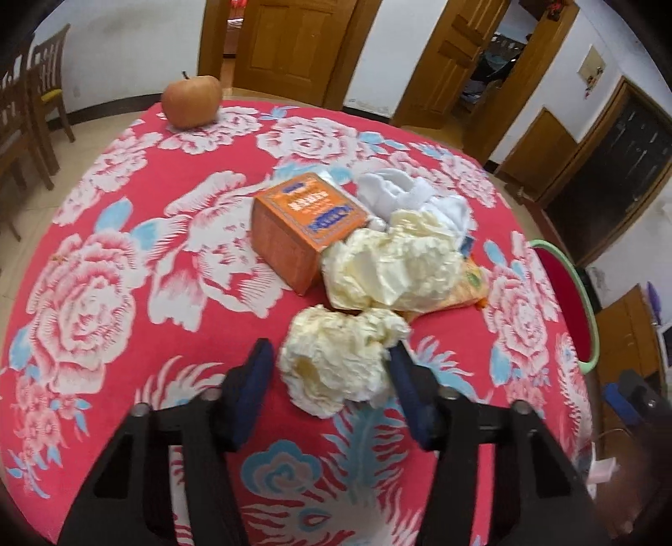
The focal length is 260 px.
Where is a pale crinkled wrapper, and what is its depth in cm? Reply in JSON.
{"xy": [332, 357], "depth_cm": 9.8}
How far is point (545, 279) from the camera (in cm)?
25.5
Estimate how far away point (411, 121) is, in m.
1.834
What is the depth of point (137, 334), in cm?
10.9
